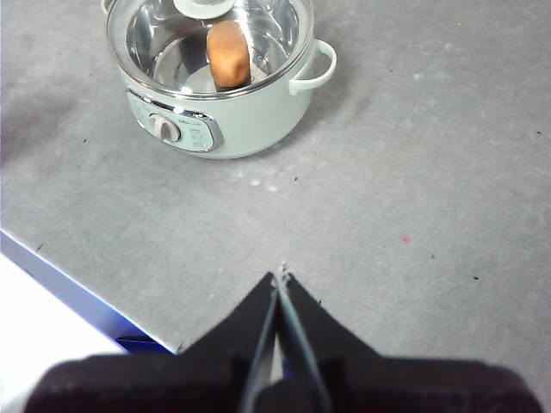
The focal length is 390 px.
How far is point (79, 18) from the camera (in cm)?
64.3
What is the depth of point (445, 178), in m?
0.512
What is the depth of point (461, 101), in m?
0.565
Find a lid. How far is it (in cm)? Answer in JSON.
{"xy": [172, 34], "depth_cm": 52.2}
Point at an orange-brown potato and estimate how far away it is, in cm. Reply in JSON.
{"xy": [228, 52], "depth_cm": 47.2}
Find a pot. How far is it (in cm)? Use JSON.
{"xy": [250, 121], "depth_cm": 44.6}
